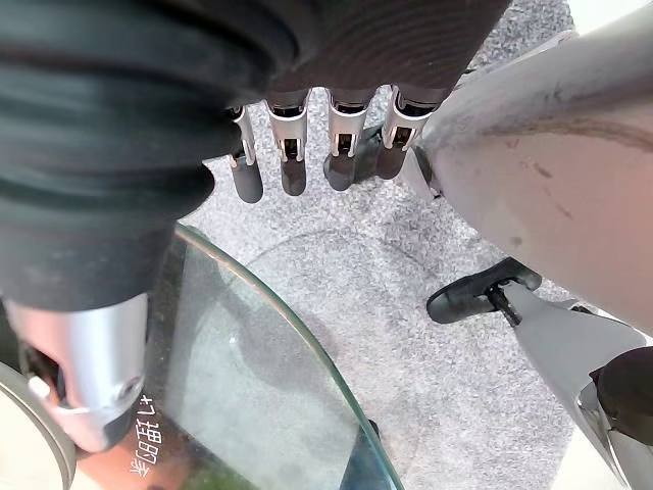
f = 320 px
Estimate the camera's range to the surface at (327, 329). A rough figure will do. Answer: It's about 0.68 m away.
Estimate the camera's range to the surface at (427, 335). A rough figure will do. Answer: It's about 0.65 m away.
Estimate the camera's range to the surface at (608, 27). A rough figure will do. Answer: It's about 0.06 m away.
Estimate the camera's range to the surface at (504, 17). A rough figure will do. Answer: It's about 0.47 m away.
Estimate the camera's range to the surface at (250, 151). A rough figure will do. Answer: It's about 0.14 m away.
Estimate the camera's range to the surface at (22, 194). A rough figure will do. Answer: It's about 0.04 m away.
